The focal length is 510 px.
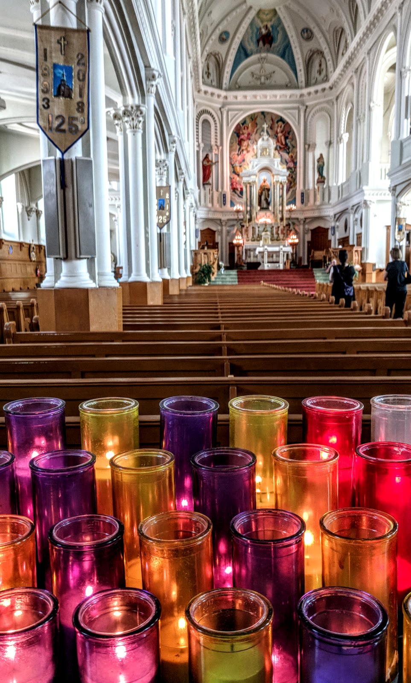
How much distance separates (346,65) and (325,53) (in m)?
2.96

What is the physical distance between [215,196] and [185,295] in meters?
16.5

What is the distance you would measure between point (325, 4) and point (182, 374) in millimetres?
24840

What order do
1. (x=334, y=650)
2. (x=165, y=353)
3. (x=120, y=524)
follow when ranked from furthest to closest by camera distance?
(x=165, y=353) > (x=120, y=524) > (x=334, y=650)

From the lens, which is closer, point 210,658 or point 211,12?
point 210,658

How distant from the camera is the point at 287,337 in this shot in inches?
138

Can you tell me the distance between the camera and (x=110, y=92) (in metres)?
9.37

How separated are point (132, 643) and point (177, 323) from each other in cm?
362

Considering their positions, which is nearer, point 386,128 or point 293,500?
point 293,500

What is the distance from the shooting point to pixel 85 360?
2.42m

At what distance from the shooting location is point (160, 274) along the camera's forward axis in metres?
10.7

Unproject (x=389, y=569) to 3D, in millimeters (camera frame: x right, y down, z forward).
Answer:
(224, 277, 619)

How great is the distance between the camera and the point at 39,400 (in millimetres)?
1096

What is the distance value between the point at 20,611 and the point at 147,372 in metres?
1.93

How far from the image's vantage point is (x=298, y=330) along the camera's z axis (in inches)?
138

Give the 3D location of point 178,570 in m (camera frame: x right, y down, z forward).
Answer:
(-0.03, 0.26, 0.59)

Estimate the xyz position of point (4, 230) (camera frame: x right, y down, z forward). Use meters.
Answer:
(-6.68, -3.70, 16.98)

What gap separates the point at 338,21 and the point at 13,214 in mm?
16060

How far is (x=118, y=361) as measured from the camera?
95.3 inches

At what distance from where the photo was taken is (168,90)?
1013 centimetres

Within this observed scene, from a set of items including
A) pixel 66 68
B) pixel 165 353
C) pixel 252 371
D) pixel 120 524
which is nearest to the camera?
pixel 120 524

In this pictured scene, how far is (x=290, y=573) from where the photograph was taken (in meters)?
0.60

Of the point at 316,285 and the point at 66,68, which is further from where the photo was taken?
the point at 316,285
